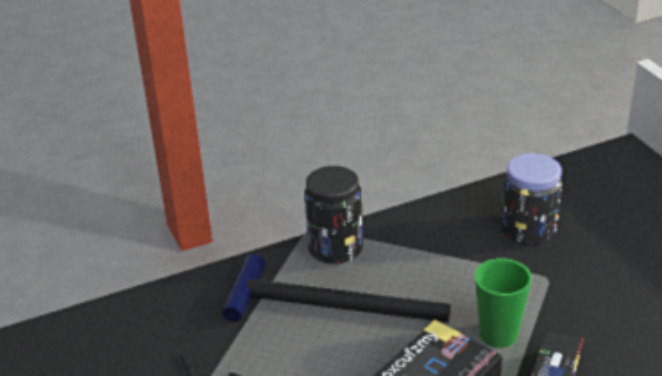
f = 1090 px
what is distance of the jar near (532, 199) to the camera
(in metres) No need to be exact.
The jar near (532, 199) sits about 1.5 m away.
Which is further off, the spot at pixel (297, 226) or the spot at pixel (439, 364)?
The spot at pixel (297, 226) is farther.
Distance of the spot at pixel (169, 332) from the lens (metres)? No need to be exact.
About 1.4 m from the camera.
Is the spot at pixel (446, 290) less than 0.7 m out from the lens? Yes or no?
no
